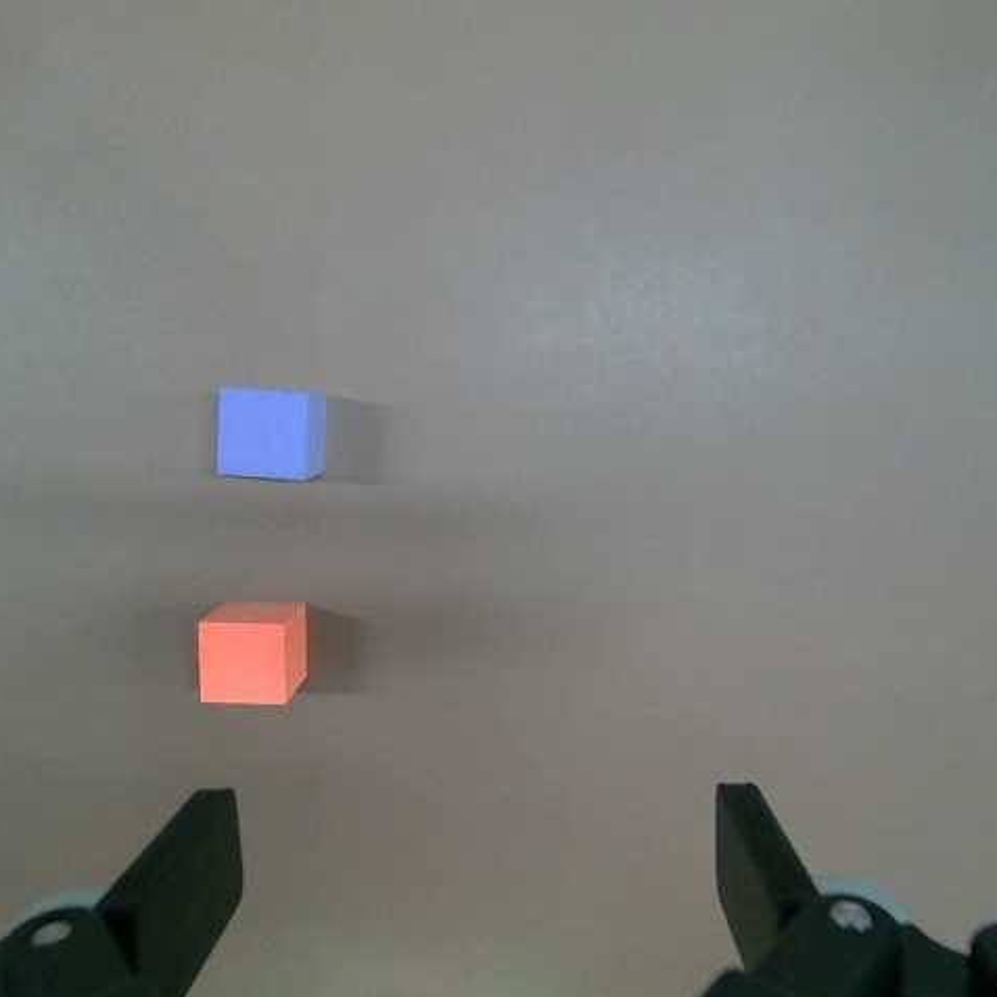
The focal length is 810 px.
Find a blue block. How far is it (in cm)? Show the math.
Position in the image: (272, 429)
Opposite edges: (270, 477), (274, 391)
Size in pixels = sqrt((274 - 270)^2 + (477 - 391)^2) = 86 px
Actual size ≈ 5.9 cm
Depth = focal length * actual size / size in pixels = 810 * 5.9 / 86 = 55.6 cm
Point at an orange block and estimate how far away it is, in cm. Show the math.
Position in the image: (249, 642)
Opposite edges: (199, 653), (306, 653)
Size in pixels = 306 - 199 = 107 px
Actual size ≈ 7.5 cm
Depth = focal length * actual size / size in pixels = 810 * 7.5 / 107 = 56.8 cm
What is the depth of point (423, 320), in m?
0.602
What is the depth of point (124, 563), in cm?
62.6
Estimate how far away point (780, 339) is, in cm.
60.6
